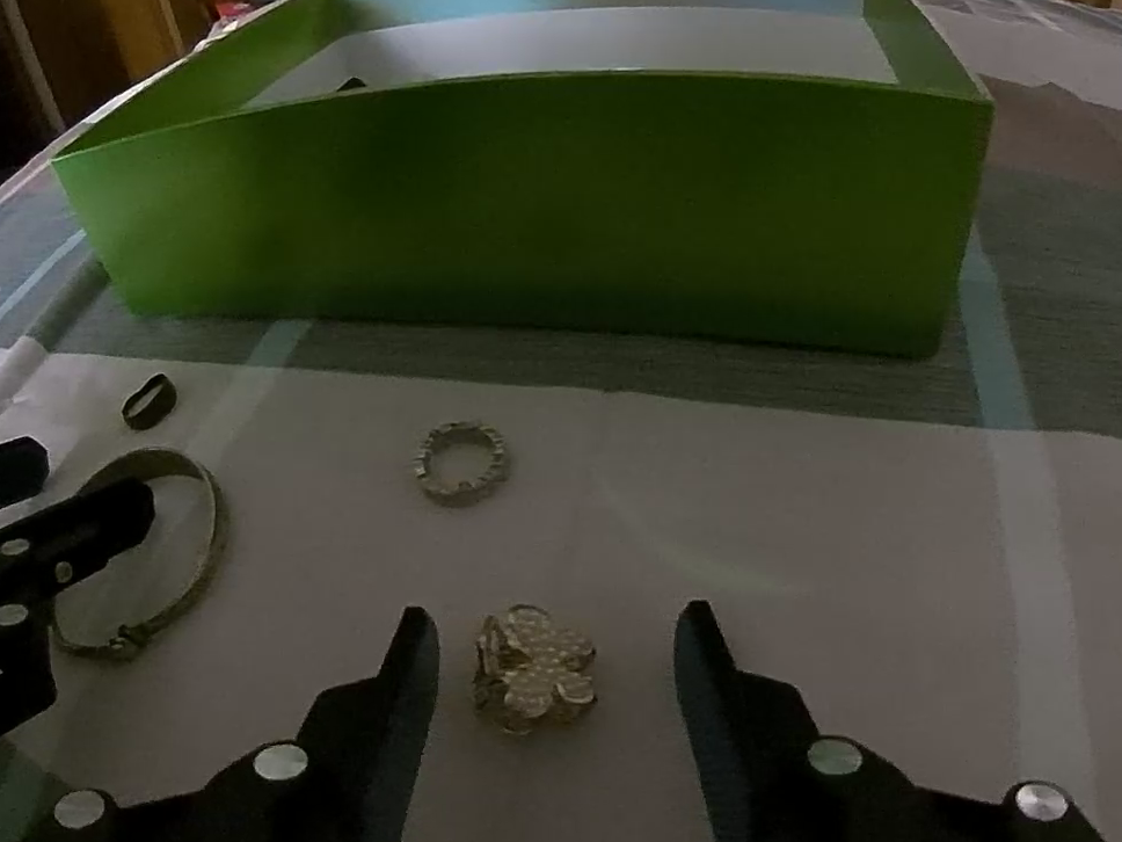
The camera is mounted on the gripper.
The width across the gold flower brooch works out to 22 mm.
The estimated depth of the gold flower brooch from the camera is 124 mm.
